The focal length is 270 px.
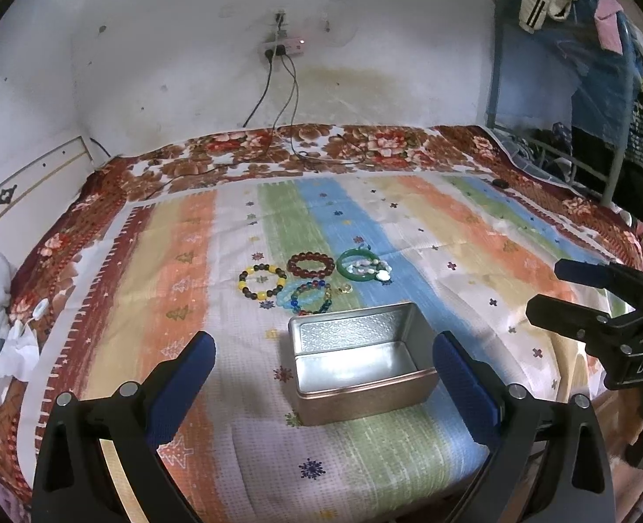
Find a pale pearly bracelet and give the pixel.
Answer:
(372, 270)

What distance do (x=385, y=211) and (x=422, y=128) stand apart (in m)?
0.81

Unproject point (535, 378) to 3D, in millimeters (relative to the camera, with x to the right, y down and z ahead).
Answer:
(283, 156, 247)

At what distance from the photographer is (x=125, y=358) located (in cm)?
27.1

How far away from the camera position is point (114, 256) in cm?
45.9

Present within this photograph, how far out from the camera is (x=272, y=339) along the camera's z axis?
326mm

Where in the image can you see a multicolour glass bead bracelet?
[308,298]

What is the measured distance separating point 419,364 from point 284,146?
0.95 m

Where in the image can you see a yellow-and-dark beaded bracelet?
[262,281]

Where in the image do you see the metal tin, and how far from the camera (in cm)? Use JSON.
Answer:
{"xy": [362, 365], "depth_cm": 29.6}

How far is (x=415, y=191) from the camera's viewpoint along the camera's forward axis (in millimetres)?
731

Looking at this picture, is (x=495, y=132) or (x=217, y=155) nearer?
(x=217, y=155)

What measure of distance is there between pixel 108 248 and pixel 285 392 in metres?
0.53

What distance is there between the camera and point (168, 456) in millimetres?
181

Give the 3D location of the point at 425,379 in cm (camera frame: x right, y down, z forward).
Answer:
(9.6, 10.9, 21.9)

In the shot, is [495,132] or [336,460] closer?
[336,460]

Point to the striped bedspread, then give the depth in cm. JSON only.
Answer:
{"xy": [450, 243], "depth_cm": 51.7}

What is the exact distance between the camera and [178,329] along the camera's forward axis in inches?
12.80

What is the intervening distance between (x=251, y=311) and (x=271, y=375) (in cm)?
10.9

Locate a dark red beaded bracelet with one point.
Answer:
[311, 263]

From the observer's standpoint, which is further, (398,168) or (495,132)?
(495,132)

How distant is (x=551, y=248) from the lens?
51.4 cm

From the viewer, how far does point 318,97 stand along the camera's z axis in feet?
3.38
